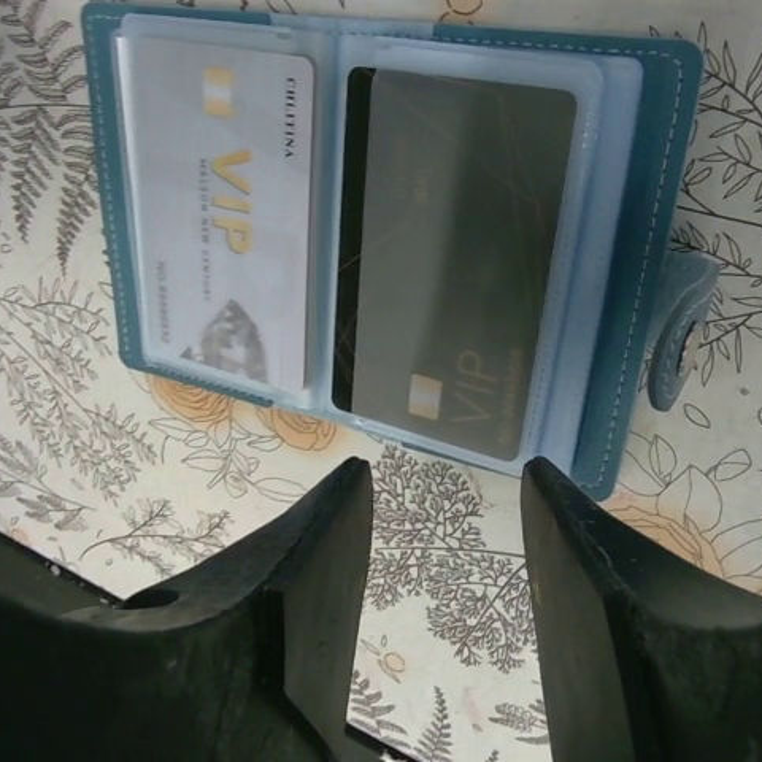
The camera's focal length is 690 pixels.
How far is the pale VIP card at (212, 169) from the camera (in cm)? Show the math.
Physical size ≈ 8.8 cm
Opposite edges: (206, 376), (216, 46)
Size in the image = √((216 - 206)² + (376 - 46)²) = 330 px
Depth = focal length · physical size / size in the image = 690 · 8.8 / 330 = 18.4 cm
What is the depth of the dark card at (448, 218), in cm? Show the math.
Physical size ≈ 8.4 cm
Opposite edges: (425, 435), (464, 80)
Size in the image = √((464 - 425)² + (435 - 80)²) = 357 px
Depth = focal length · physical size / size in the image = 690 · 8.4 / 357 = 16.2 cm
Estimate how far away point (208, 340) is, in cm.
19.6
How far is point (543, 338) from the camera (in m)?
0.156
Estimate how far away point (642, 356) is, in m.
0.154
